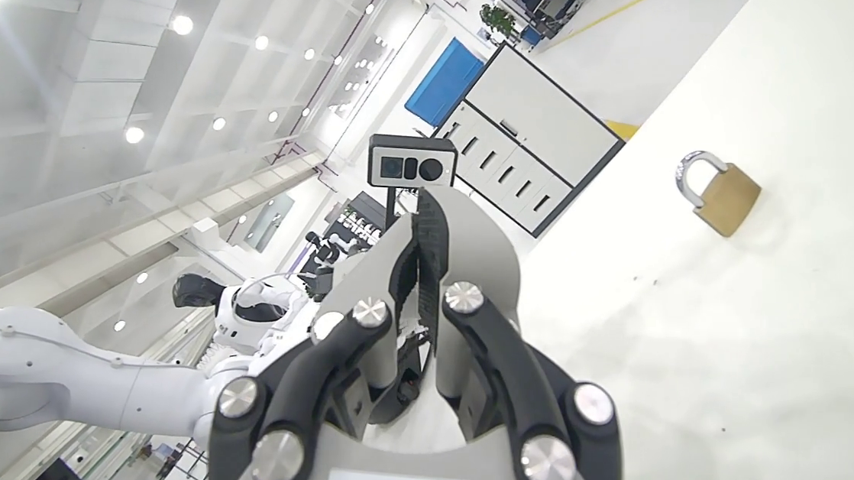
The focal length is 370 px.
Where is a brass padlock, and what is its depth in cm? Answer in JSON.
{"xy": [729, 195], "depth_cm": 26.0}
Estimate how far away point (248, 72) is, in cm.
491.0
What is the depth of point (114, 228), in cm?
437.4
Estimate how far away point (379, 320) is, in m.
0.08
